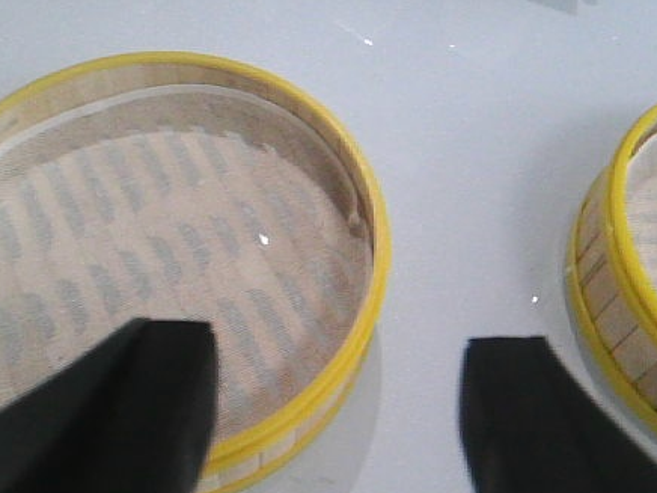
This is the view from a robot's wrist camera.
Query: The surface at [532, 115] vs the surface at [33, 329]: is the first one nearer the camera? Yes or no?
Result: No
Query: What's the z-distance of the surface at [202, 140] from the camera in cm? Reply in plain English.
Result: It's roughly 41.3 cm from the lens.
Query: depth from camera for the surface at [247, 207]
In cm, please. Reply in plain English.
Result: 39.4 cm or so.
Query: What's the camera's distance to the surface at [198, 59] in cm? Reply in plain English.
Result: I'd estimate 39.8 cm.
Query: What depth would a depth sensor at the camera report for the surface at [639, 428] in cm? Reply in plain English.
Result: 37.5 cm.
